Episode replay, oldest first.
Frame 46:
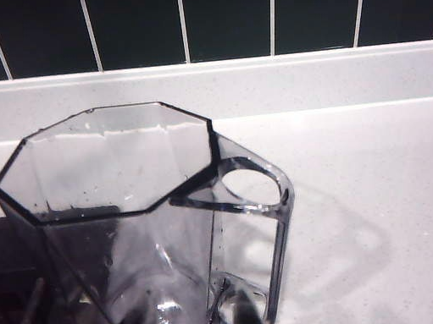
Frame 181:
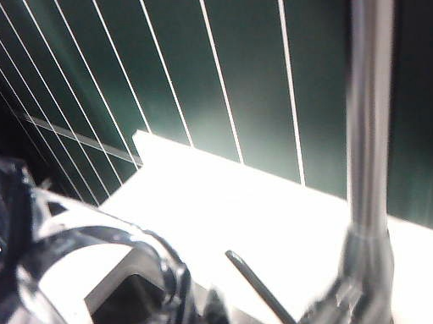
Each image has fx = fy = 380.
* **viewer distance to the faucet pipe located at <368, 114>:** 0.188 meters
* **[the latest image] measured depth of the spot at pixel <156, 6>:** 0.359 meters
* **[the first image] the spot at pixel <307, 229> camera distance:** 0.244 meters
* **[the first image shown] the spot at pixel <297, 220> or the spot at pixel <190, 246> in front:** the spot at pixel <190, 246>
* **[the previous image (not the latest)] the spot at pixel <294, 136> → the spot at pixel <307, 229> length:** 0.113 meters
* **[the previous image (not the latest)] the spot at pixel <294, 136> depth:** 0.336 meters
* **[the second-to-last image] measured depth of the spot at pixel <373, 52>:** 0.343 meters
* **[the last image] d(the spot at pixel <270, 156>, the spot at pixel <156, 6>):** 0.183 meters
